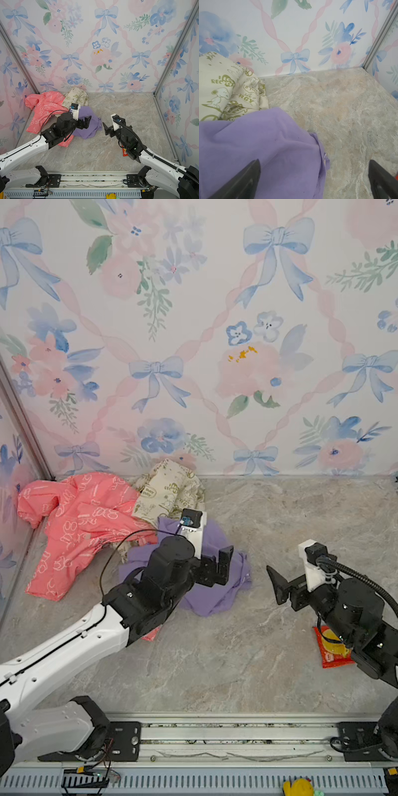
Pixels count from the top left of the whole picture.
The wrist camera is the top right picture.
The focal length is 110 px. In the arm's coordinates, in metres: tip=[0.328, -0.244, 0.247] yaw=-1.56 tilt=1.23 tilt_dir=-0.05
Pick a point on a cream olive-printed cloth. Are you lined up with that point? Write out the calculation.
Cream olive-printed cloth: at (208, 93)
Spot straight below the gripper: (296, 195)
Error right in the picture ≈ -0.199 m
Error up in the picture ≈ 0.143 m
Picture right, in the arm's axes = (cos(yaw), sin(yaw)) = (cos(-1.56), sin(-1.56)) = (0.011, -1.000)
Picture up, in the arm's axes = (-sin(yaw), cos(yaw)) = (1.000, 0.011)
Move = error right * picture right + error up * picture up = -0.199 * (0.011, -1.000) + 0.143 * (1.000, 0.011) = (0.141, 0.201) m
New position = tip + move = (0.328, -0.244) + (0.141, 0.201) = (0.469, -0.043) m
Distance to move = sqrt(0.141^2 + 0.201^2) = 0.246 m
Lined up (within 0.02 m)? 0.246 >= 0.02, so no
